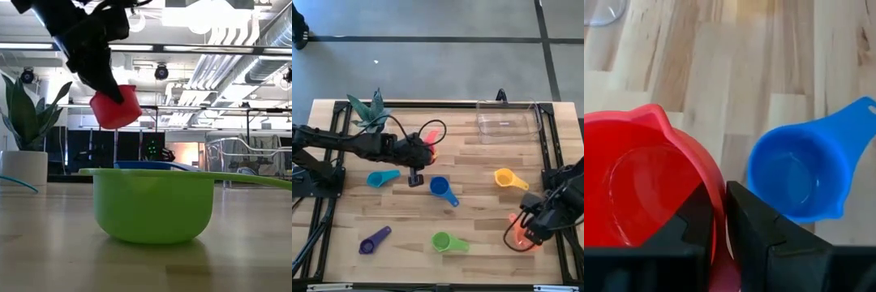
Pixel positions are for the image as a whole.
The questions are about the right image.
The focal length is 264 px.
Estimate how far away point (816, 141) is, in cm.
21.4
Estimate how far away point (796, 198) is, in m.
0.23
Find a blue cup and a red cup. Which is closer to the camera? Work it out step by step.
Blue cup: pixel (801, 170), depth ≈ 24.1 cm
Red cup: pixel (599, 186), depth ≈ 12.5 cm
Comparison: 12.5 < 24.1
Answer: red cup
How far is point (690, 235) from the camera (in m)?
0.06
